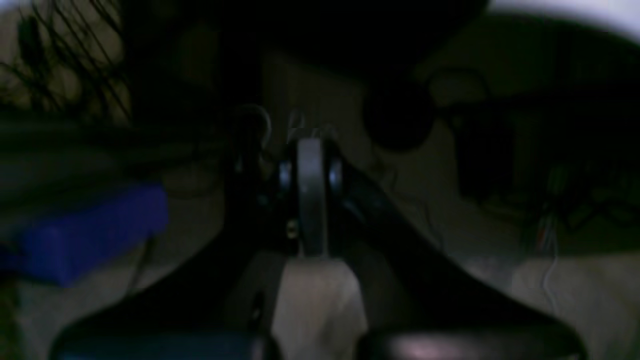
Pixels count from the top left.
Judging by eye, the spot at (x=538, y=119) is 81 cm from the camera.
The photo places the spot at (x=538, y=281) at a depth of 92 cm.
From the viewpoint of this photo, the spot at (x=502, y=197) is 85 cm away.
